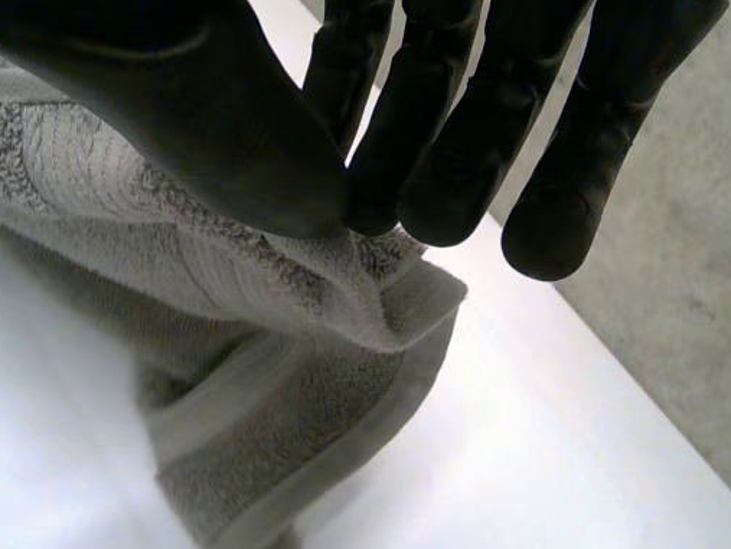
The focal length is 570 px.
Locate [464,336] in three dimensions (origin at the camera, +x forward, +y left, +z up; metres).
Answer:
(0.518, -0.091, -0.057)

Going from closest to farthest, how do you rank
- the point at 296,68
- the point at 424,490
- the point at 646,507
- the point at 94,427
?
the point at 94,427 → the point at 424,490 → the point at 646,507 → the point at 296,68

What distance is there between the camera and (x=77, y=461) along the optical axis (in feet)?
0.90

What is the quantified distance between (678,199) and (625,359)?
0.621 feet

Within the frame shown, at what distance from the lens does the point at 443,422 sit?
1.410 ft

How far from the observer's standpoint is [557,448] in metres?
0.48

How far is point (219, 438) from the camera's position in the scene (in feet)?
0.95

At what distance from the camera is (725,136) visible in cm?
55.1

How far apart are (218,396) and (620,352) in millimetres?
515

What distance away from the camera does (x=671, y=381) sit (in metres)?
0.63

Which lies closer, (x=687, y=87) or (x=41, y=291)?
(x=41, y=291)

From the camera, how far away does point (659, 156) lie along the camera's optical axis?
590mm

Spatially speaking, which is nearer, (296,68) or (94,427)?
(94,427)

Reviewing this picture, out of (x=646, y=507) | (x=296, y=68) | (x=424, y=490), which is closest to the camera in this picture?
(x=424, y=490)

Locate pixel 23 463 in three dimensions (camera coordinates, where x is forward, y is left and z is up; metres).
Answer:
(0.262, 0.159, -0.088)

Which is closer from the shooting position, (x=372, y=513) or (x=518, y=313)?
(x=372, y=513)

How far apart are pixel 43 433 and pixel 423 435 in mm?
244

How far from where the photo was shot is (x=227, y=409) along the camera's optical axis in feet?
0.97

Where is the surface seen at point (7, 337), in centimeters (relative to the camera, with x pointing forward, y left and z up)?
(29.0, 18.4, -3.3)

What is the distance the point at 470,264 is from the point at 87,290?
0.40 metres

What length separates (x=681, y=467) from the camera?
0.58m

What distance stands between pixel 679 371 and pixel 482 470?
1.087 ft
